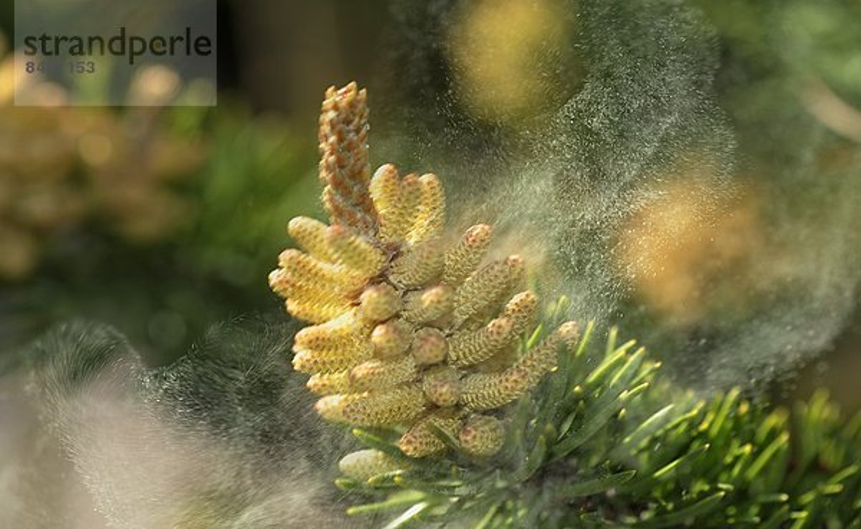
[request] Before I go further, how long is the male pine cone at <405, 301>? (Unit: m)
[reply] 0.058 m
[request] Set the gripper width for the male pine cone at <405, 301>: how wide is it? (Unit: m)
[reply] 0.038 m
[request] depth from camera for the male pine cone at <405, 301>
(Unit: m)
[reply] 0.264 m
